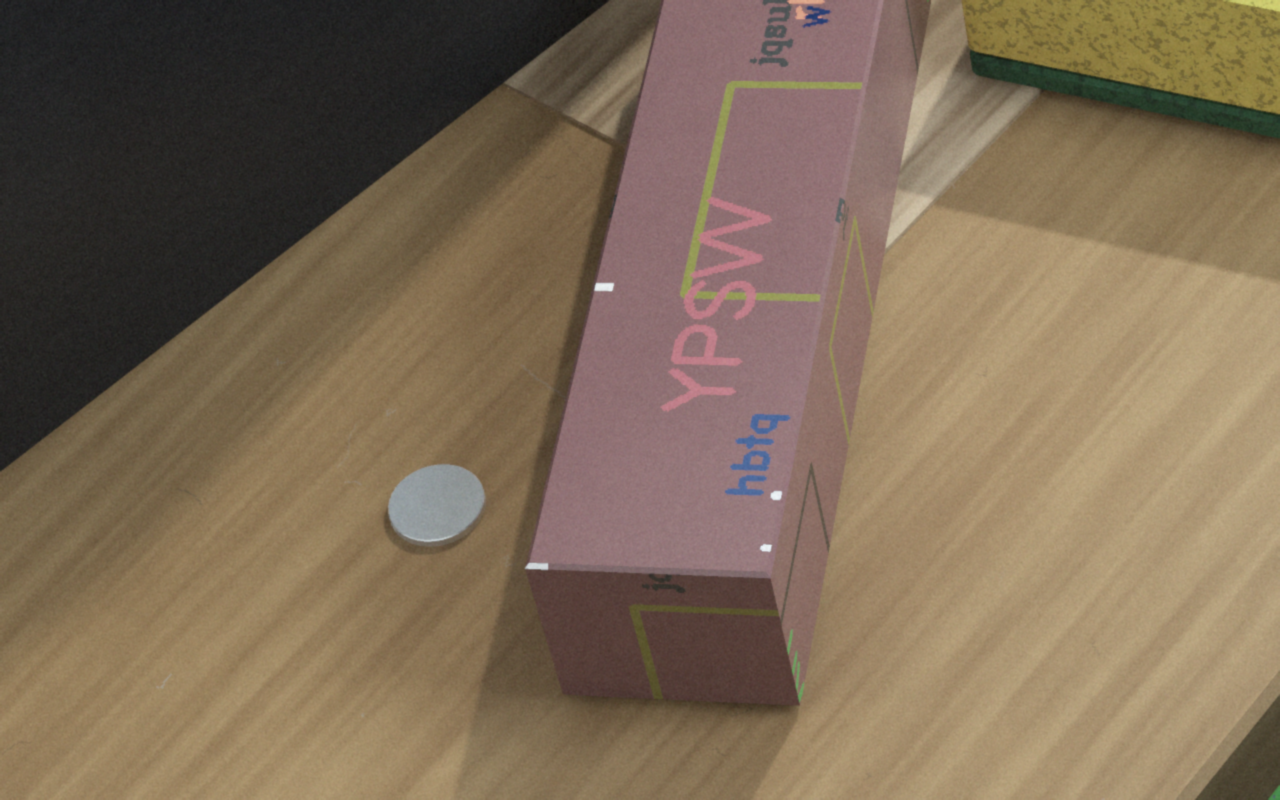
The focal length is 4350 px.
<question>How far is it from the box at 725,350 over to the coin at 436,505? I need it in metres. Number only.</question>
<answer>0.072</answer>
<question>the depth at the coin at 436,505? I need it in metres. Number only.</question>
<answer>0.821</answer>
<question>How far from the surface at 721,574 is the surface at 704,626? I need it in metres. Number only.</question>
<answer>0.016</answer>
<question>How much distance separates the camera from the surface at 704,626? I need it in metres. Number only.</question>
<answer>0.763</answer>
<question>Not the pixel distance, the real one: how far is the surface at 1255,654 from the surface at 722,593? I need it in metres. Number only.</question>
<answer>0.096</answer>
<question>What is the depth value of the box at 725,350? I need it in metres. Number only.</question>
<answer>0.783</answer>
